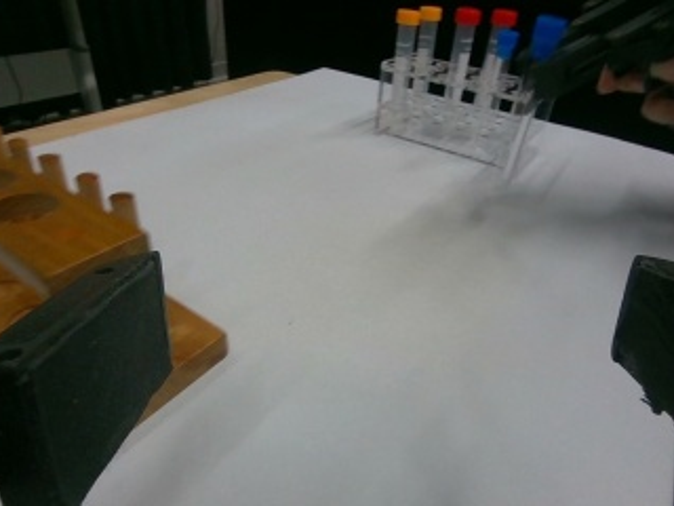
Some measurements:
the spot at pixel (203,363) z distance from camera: 20.8 centimeters
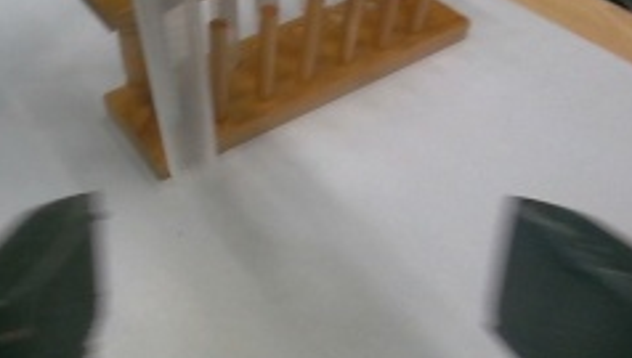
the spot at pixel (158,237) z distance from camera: 27.7 centimeters
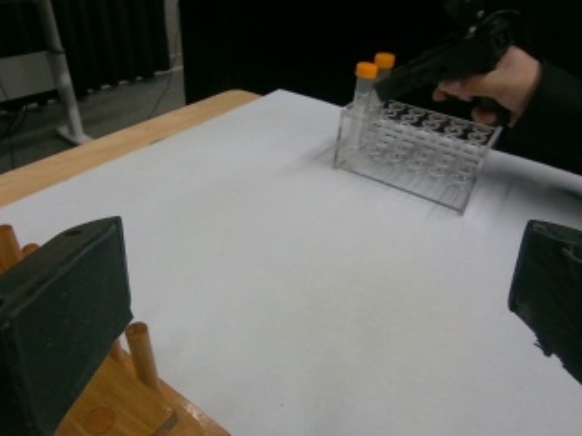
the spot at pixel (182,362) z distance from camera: 24.6 centimeters
